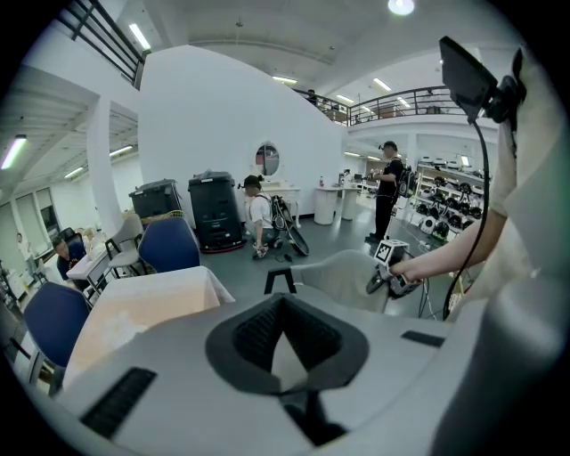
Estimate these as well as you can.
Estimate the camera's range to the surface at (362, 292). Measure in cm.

40.2 cm

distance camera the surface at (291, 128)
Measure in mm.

2149 mm

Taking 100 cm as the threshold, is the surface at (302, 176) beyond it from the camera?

Yes

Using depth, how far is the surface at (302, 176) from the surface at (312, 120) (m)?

1.172 m

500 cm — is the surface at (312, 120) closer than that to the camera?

Yes

